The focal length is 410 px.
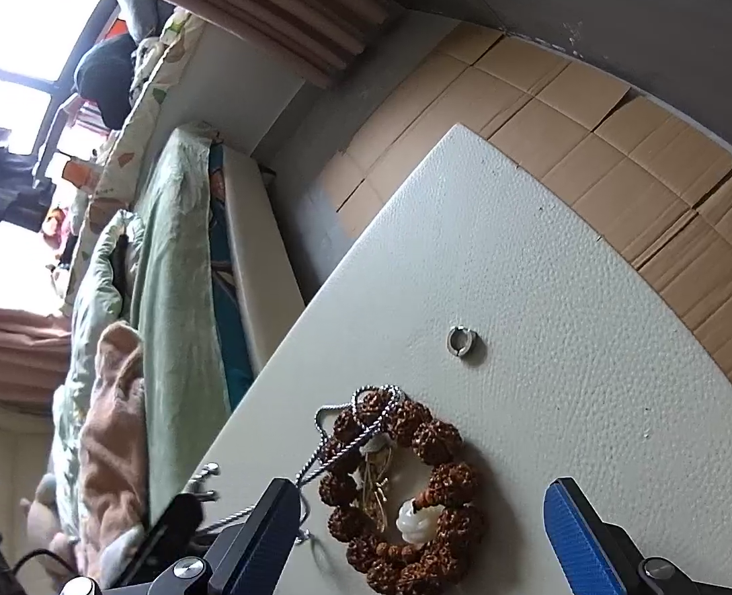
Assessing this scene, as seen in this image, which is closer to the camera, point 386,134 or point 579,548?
point 579,548

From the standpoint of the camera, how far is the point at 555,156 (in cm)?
67.0

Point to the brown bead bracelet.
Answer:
(412, 507)

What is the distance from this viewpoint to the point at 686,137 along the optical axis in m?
0.485

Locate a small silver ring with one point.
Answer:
(464, 344)

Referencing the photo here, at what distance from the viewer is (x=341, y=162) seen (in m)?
1.227

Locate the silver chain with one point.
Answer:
(355, 440)

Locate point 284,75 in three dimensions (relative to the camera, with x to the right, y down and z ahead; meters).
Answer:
(-0.335, -0.879, 1.441)

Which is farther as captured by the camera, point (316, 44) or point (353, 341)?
point (316, 44)

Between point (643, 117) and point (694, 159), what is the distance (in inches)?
5.07

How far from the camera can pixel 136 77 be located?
1353 millimetres

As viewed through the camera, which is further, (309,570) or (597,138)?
(597,138)

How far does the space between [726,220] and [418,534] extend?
1.948ft

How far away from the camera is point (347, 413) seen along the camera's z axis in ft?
0.606

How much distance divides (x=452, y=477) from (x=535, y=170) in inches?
27.23

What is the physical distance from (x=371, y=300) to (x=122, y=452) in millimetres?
491

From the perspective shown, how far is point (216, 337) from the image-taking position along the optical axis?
25.58 inches

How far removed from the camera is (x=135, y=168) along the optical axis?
4.720 ft

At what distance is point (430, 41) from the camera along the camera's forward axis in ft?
3.660

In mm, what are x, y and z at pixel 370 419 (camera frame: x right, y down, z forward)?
(1, 53, 175)
